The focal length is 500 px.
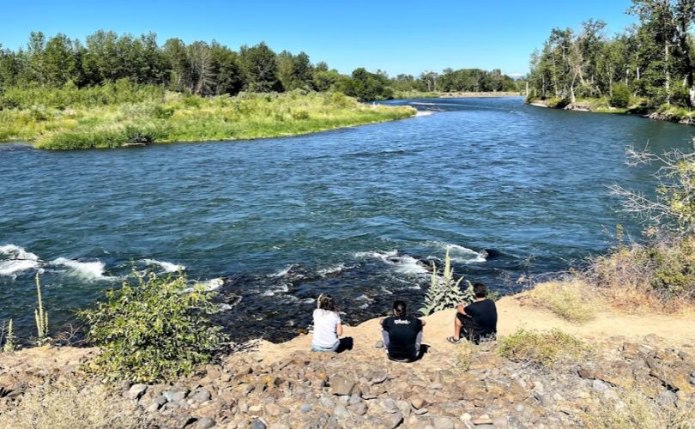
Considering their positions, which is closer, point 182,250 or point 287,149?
point 182,250

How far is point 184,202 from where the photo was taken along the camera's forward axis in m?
26.9

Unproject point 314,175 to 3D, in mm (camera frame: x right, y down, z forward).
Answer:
(-2253, -2662, 34188)

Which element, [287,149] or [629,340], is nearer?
[629,340]

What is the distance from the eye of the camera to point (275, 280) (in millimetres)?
16328

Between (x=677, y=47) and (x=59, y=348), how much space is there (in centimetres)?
7846

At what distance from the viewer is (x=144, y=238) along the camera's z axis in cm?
2097

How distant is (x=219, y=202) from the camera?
26.8 meters

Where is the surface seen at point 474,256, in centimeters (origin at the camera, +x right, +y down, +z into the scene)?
(464, 156, 1838)

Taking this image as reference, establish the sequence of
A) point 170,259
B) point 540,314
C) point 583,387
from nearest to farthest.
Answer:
point 583,387
point 540,314
point 170,259

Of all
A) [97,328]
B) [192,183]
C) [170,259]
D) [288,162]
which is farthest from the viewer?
[288,162]

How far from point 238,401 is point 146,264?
11.1 m

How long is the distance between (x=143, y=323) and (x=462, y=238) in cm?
1421

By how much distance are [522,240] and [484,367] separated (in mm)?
12074

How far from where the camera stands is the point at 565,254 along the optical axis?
18.6 metres

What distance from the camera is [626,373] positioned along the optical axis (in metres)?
8.61

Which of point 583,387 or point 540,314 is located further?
point 540,314

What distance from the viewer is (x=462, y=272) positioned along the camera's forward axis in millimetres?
16938

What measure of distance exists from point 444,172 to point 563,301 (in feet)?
78.7

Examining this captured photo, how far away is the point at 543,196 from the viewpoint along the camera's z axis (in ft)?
90.2

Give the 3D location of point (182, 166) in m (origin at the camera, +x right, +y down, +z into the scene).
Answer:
(-12.48, -3.66, 37.88)

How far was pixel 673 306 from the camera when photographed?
11898 millimetres

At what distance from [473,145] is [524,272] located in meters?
34.0
